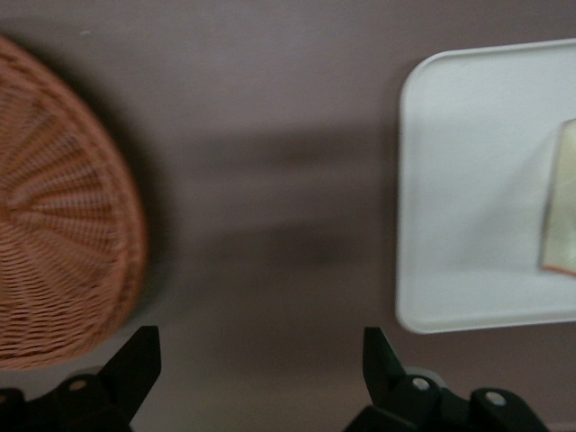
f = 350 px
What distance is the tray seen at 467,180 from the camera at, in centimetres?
31.2
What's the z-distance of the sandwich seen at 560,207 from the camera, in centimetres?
32.2
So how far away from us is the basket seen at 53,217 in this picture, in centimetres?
30.9
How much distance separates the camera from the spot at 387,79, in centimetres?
28.2
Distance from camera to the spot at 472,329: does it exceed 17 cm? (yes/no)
yes
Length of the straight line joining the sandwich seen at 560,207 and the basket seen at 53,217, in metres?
0.461
